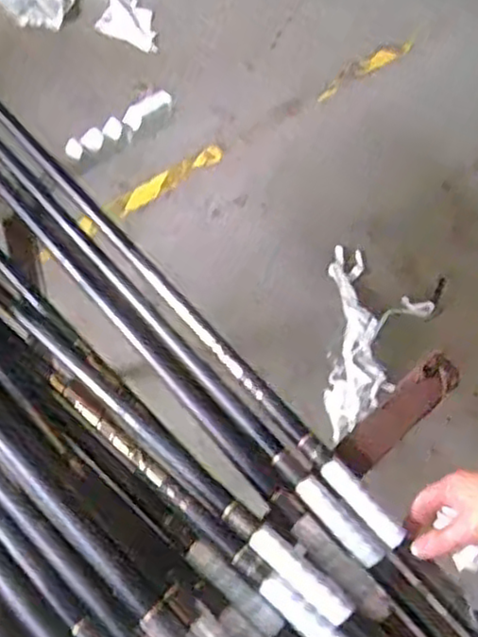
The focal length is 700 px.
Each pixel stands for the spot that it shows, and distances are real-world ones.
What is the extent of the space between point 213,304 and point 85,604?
1.007 meters

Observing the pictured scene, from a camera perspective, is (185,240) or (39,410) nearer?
(39,410)

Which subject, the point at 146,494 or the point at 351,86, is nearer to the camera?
the point at 146,494

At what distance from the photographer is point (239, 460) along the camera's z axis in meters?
0.623

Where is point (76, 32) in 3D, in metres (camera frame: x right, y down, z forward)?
(-0.391, -0.675, 1.719)

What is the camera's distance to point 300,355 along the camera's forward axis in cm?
146.9

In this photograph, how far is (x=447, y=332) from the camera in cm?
159.6

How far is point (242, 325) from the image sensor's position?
1482mm

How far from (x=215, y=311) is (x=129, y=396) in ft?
2.825

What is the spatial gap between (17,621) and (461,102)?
5.127ft

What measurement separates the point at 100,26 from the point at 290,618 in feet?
5.135

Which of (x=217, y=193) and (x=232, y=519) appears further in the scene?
(x=217, y=193)

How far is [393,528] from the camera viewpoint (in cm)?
60.4

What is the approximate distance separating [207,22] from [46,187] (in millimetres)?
1129

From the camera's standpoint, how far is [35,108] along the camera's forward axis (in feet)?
5.850

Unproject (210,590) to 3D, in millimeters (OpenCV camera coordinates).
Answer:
(-24, 226, 561)

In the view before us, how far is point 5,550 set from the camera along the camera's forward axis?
0.528 metres

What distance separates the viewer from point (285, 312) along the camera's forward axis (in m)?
1.484

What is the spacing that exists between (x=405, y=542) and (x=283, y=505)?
0.110 meters

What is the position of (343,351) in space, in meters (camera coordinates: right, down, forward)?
(0.198, 0.067, 1.350)

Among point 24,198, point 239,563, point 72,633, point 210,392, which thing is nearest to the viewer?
point 72,633

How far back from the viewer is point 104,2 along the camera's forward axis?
1753mm

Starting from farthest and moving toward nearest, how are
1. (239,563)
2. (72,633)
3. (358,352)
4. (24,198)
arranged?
(358,352) > (24,198) > (239,563) > (72,633)
